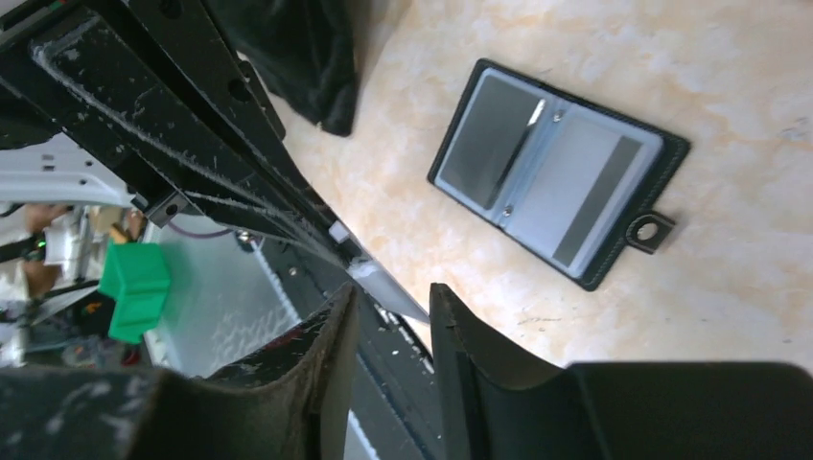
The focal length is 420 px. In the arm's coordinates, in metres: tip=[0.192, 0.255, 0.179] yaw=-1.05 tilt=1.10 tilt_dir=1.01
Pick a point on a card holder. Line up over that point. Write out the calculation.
Card holder: pixel (560, 168)
Where the gripper would land: (564, 272)
Offset right in the picture ≈ -0.001 m
Offset up in the picture ≈ 0.067 m
Picture right, in the arm's axes = (cos(yaw), sin(yaw)) = (cos(-1.05), sin(-1.05)) = (0.498, -0.867)
Picture up, in the arm's axes = (-sin(yaw), cos(yaw)) = (0.867, 0.498)
Move = offset right × picture right + offset up × picture up = -0.001 × (0.498, -0.867) + 0.067 × (0.867, 0.498) = (0.058, 0.034) m
Target = tip + move = (0.192, 0.255) + (0.058, 0.034) = (0.250, 0.289) m
Length of the move = √(0.058² + 0.034²) = 0.067 m
Already lined up (within 0.02 m)? 0.067 ≥ 0.02, so no
